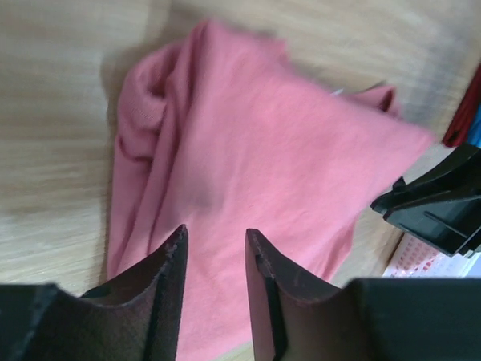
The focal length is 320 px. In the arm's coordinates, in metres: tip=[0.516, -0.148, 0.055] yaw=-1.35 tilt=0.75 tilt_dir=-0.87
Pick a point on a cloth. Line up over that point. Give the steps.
Cloth: at (232, 143)
Where the gripper would land: (196, 215)
Gap right in the picture ≈ 0.022 m
Gap up in the picture ≈ 0.034 m
Picture right, in the arm's axes = (cos(yaw), sin(yaw)) = (cos(-1.35), sin(-1.35)) = (0.219, -0.976)
Picture up, in the arm's axes = (-sin(yaw), cos(yaw)) = (0.976, 0.219)
Move = gap right × picture right + gap up × picture up = 0.022 × (0.219, -0.976) + 0.034 × (0.976, 0.219) = (0.038, -0.014) m
Goal = tip + move = (0.516, -0.148) + (0.038, -0.014) = (0.554, -0.162) m
Distance to move = √(0.038² + (-0.014)²) = 0.040 m
Lined up to begin with (within 0.02 m)? 0.040 ≥ 0.02, so no
